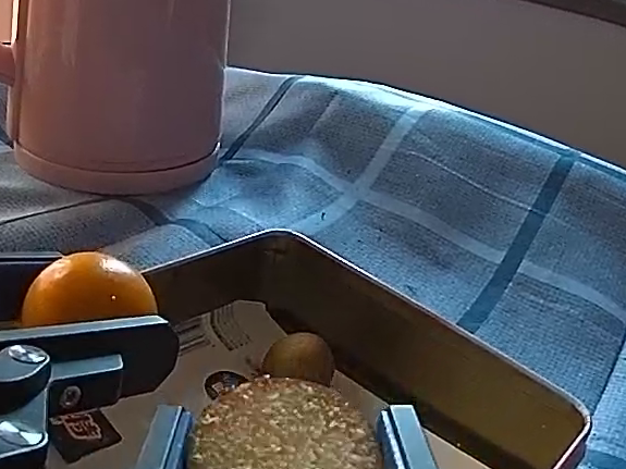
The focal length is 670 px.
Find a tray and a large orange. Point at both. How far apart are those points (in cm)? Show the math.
Tray: pixel (474, 397), depth: about 23.2 cm
Large orange: pixel (86, 284), depth: about 15.8 cm
Gap across the image: about 12.6 cm
Depth gap = 23.2 - 15.8 = 7.4 cm
Distance = sqrt(gap across the image^2 + depth gap^2) = sqrt(12.6^2 + 7.4^2) = 14.6 cm
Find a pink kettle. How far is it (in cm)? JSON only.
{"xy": [110, 63], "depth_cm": 36.5}
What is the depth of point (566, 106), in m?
1.547
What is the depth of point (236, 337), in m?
0.275
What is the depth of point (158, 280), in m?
0.239
